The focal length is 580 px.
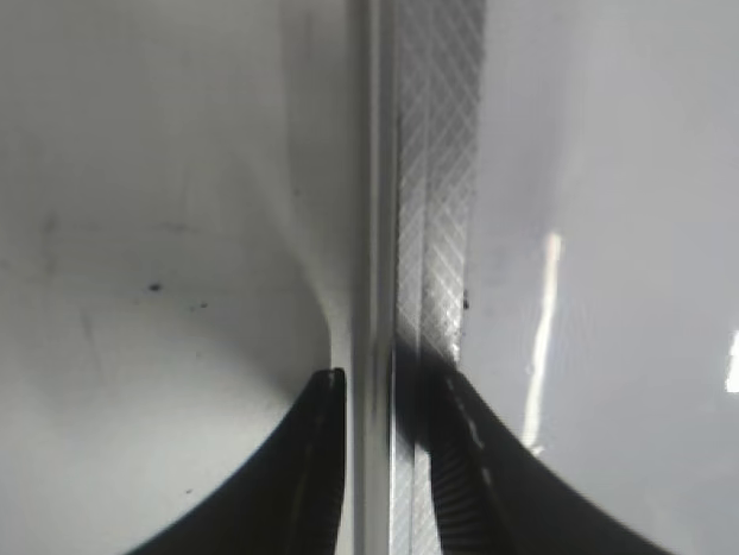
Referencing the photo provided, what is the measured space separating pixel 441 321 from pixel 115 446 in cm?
6.8

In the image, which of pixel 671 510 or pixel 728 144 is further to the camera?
pixel 671 510

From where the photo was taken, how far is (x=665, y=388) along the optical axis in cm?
15.3

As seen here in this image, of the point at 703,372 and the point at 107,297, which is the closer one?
the point at 107,297

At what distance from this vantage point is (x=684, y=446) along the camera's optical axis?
166mm

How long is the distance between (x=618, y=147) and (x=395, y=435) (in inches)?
2.98

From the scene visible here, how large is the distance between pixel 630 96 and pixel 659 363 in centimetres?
7.0

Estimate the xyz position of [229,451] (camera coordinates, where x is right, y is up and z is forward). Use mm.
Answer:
(-29, -36, 124)

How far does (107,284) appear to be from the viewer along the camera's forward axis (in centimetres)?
10.4

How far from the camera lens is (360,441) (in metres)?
0.133

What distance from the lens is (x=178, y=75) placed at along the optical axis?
93mm

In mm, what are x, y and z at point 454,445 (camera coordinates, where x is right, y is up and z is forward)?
(13, -26, 92)

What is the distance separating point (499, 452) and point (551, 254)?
5.3 cm

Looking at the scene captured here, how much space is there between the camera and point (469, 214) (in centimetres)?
11.5

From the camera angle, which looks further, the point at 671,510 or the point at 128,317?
the point at 671,510

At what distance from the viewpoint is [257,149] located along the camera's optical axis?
0.335 feet

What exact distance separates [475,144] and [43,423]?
9.5 cm

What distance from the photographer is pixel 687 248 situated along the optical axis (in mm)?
135

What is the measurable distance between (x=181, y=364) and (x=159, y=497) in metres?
0.028

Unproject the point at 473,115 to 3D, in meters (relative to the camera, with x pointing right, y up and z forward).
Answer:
(0.019, 0.030, 0.106)

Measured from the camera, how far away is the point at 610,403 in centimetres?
15.0
